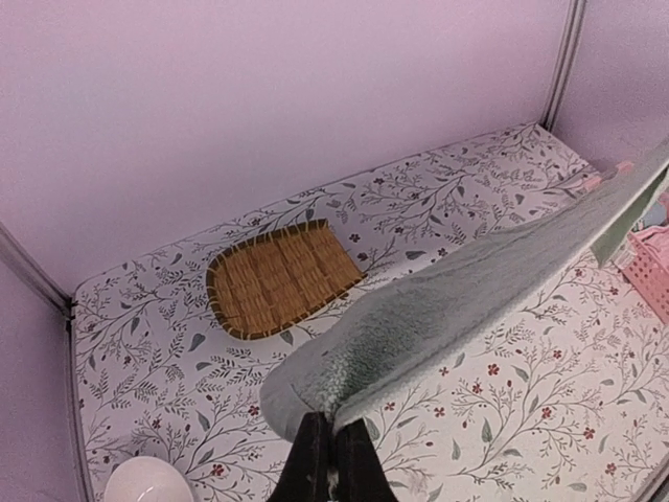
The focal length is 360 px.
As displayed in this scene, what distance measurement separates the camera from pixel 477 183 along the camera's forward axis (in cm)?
63.8

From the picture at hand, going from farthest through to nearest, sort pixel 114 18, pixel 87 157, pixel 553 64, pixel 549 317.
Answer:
pixel 553 64
pixel 549 317
pixel 87 157
pixel 114 18

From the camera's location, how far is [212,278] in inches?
19.63

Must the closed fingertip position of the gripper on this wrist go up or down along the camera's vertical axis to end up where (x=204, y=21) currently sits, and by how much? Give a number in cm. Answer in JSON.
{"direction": "up", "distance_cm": 33.5}

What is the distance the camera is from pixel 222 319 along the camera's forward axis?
1.488 feet

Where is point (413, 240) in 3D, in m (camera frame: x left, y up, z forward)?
(-0.132, 0.010, 0.561)

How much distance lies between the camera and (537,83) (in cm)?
69.7

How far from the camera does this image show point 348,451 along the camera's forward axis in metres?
0.072

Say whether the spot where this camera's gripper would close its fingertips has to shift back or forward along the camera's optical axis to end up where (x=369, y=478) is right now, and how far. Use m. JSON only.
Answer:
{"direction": "back", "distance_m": 0.032}

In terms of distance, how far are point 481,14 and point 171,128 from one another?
0.559 metres

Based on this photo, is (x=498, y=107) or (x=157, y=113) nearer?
(x=157, y=113)

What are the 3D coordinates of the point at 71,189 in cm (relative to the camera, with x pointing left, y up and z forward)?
(39.0, 8.4, 43.5)

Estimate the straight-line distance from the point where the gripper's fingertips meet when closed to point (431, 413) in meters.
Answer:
0.352

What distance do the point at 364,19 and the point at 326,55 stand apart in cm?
8.1

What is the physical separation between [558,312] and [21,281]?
864mm

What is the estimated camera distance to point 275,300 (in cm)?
49.8

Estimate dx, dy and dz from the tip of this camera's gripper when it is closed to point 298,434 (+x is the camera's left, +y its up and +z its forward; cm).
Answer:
(0.8, 0.5, -1.4)

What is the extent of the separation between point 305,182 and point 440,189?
0.248 meters

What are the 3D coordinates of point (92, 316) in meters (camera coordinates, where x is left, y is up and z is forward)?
(0.403, -0.119, 0.502)

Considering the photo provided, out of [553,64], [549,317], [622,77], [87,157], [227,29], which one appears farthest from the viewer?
[553,64]

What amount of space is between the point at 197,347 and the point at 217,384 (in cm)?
6.5

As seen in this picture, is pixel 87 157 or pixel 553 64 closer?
pixel 87 157

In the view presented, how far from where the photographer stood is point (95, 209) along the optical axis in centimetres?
47.7

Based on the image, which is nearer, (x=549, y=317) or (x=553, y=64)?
(x=549, y=317)

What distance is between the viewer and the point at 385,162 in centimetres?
68.5

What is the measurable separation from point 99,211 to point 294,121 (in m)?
0.344

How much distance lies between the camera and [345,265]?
50.6cm
